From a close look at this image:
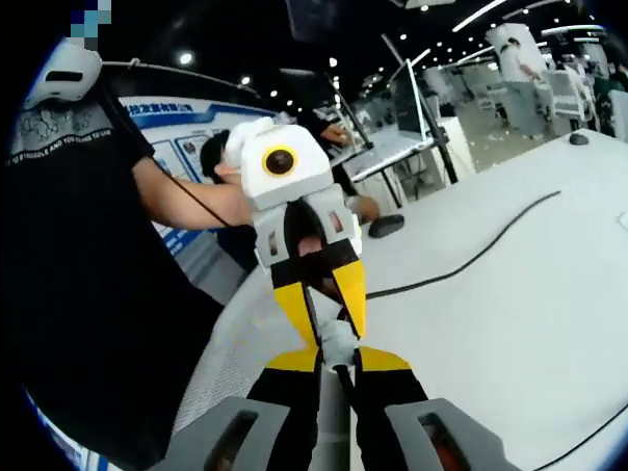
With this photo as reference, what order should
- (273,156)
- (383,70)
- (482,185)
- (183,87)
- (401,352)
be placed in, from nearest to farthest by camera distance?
(273,156), (401,352), (482,185), (183,87), (383,70)

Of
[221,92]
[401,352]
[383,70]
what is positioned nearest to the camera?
[401,352]

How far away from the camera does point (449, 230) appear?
40.1 cm

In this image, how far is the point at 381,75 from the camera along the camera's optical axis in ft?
11.947

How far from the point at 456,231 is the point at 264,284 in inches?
15.23

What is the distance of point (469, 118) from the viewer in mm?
3280

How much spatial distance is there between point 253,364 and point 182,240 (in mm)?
1455

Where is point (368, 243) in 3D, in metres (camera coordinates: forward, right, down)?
(0.538, 0.136, 0.021)

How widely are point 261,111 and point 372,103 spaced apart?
7.798ft

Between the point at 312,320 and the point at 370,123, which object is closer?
the point at 312,320

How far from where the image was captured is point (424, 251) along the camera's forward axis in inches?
15.63

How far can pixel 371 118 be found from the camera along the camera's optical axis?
417.5cm

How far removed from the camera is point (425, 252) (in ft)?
1.291

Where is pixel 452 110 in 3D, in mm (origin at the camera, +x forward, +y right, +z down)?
(3577, 3000, -2823)

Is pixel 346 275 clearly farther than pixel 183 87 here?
No

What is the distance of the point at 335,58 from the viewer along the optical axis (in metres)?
3.447

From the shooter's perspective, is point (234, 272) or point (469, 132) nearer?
point (234, 272)

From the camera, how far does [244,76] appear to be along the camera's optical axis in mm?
2616

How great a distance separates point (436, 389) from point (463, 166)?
2.003 meters

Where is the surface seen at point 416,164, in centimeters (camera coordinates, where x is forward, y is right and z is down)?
(237.9, 123.3, -87.6)

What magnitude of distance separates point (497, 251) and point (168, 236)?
5.513 feet

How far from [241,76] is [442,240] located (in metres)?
3.548

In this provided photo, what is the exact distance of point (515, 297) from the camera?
19.6 cm
